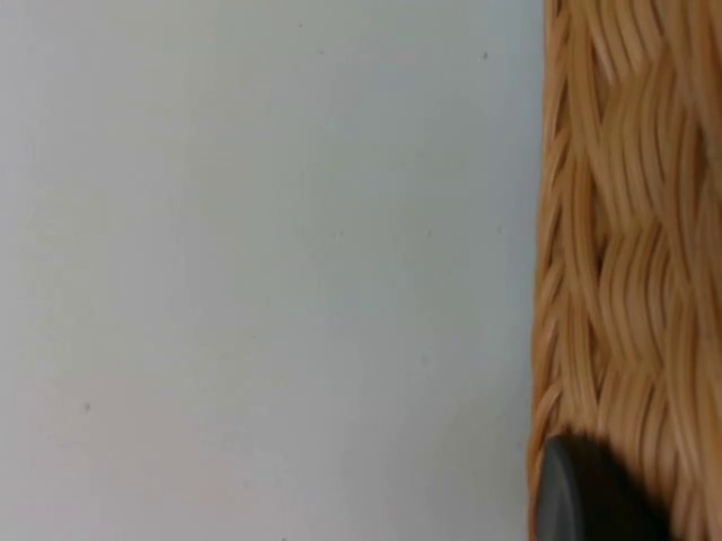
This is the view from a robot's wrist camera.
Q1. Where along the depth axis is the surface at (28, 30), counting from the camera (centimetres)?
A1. About 19.0cm.

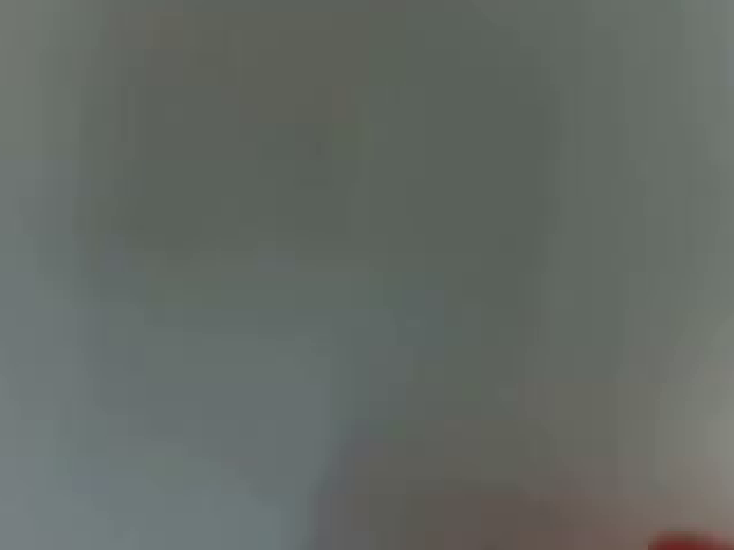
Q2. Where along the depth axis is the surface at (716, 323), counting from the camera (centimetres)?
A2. About 20.7cm.

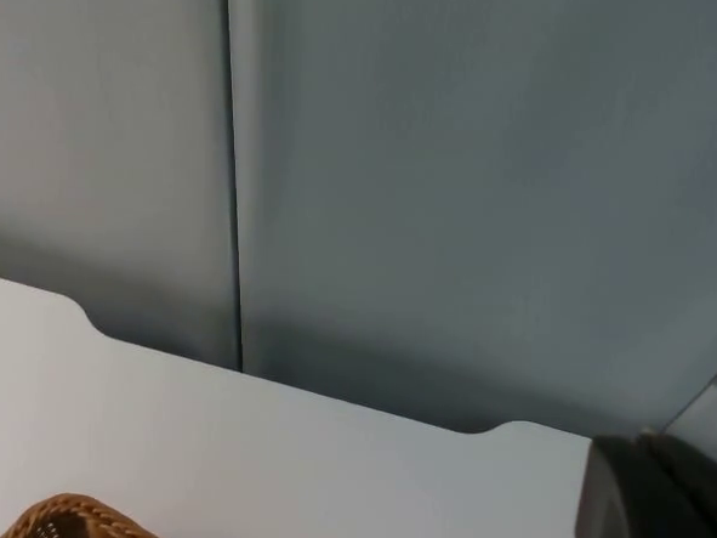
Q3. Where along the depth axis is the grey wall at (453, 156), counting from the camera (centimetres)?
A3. About 50.0cm.

